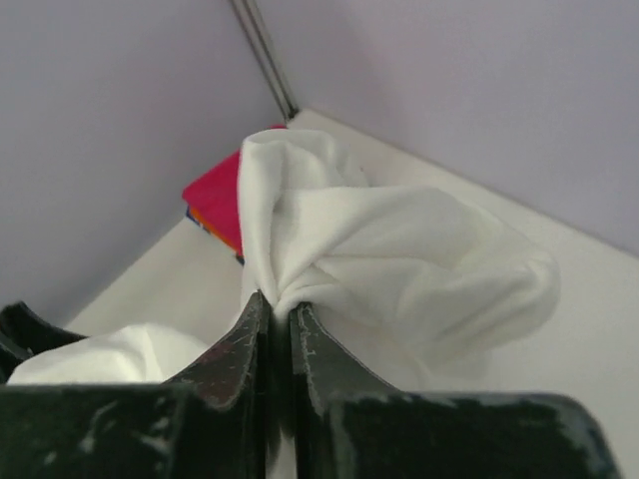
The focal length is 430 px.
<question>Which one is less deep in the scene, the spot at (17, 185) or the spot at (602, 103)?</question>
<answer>spot at (602, 103)</answer>
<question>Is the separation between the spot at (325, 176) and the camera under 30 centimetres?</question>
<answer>Yes.</answer>
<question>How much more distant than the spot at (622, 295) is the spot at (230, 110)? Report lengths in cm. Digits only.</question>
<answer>33.1</answer>
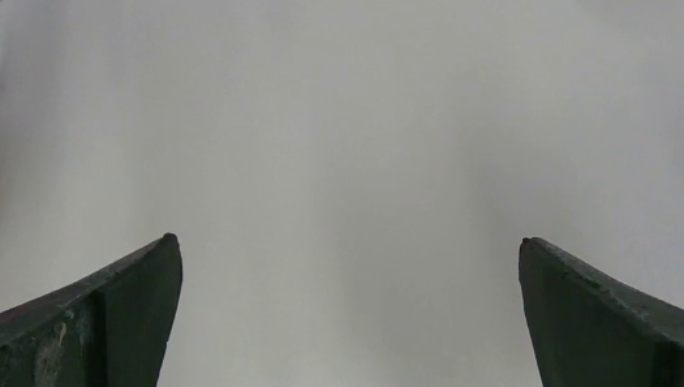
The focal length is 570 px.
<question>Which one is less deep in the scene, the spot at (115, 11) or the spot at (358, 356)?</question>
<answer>spot at (358, 356)</answer>
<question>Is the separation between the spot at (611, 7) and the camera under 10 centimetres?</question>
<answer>No.</answer>
